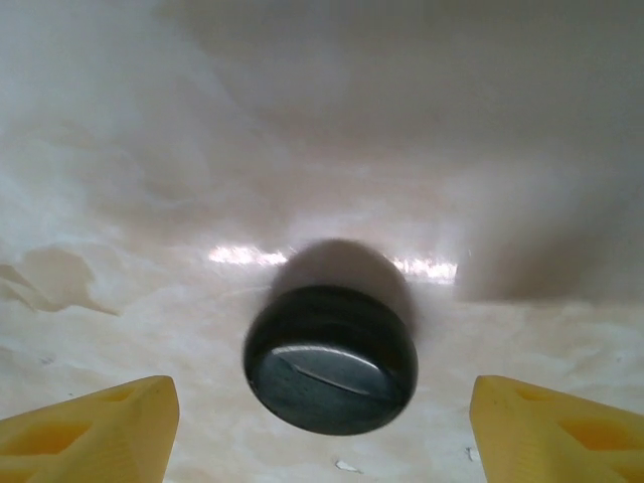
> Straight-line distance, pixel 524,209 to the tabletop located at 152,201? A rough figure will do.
0.09 m
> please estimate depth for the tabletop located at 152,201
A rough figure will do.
0.11 m
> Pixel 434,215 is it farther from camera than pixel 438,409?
no
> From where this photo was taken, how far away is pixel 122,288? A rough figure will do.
0.13 m
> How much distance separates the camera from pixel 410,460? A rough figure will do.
0.15 m
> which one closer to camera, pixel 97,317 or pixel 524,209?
pixel 524,209
